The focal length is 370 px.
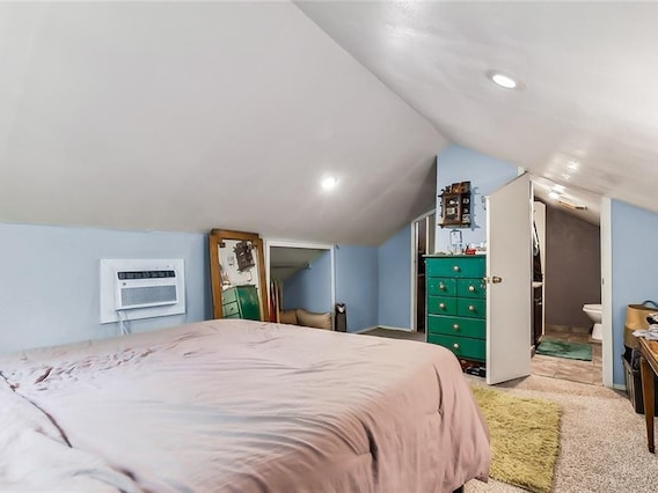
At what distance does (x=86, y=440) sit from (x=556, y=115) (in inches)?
83.5

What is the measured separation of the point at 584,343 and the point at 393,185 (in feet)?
10.7

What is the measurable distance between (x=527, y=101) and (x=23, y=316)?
2947mm

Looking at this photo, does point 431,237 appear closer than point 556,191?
No

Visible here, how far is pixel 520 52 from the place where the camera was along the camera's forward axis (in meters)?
1.26

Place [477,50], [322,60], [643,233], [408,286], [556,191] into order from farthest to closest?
[408,286], [556,191], [643,233], [322,60], [477,50]

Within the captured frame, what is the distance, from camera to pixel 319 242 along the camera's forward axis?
15.2 feet

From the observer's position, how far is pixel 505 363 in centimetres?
322

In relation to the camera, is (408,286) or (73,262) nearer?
(73,262)

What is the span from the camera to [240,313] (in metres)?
3.30

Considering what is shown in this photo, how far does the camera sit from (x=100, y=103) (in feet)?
6.10

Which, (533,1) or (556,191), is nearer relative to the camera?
(533,1)

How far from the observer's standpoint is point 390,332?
540 cm

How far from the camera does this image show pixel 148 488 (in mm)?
708

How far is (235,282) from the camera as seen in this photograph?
3.36m

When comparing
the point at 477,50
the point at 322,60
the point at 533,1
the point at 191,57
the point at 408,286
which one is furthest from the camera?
the point at 408,286

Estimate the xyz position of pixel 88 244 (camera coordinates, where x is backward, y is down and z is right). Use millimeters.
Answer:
(-2490, -12, -1596)

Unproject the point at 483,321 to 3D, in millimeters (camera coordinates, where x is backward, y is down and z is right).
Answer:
(-3348, 690, 1432)

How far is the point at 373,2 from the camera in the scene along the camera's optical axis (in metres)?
1.46

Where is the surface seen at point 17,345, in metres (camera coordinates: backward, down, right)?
(-2.17, 0.57, -1.79)

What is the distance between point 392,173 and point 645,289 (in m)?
2.47

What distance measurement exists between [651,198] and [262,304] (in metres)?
3.15

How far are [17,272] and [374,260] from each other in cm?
436
